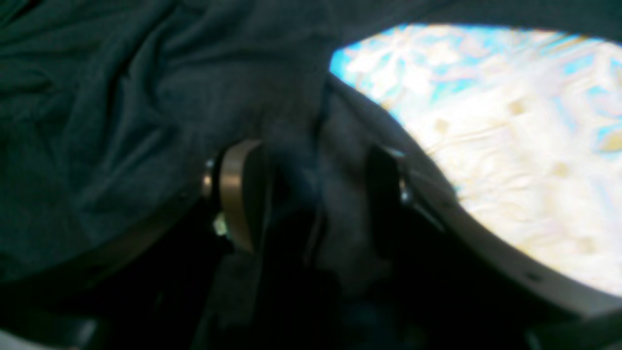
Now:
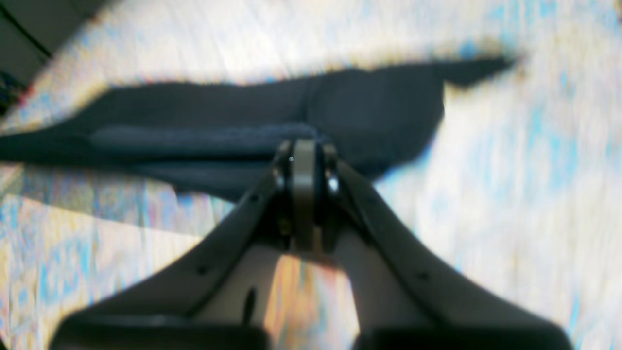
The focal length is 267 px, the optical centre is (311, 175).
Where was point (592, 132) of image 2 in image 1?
out of view
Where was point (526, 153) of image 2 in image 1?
out of view
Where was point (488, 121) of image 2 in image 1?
out of view
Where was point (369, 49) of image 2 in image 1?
out of view
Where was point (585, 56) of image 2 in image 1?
out of view
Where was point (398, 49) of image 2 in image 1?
out of view
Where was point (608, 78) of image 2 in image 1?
out of view
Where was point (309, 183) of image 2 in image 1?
moved
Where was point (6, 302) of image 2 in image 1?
out of view
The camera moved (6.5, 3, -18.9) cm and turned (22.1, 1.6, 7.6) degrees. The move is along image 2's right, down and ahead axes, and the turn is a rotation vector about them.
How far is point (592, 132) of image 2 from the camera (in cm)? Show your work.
In image 1: out of view, so can't triangulate
Depth by eye ≈ 25.6 cm
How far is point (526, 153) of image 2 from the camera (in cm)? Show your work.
In image 1: out of view, so can't triangulate
Depth by eye ≈ 26.3 cm
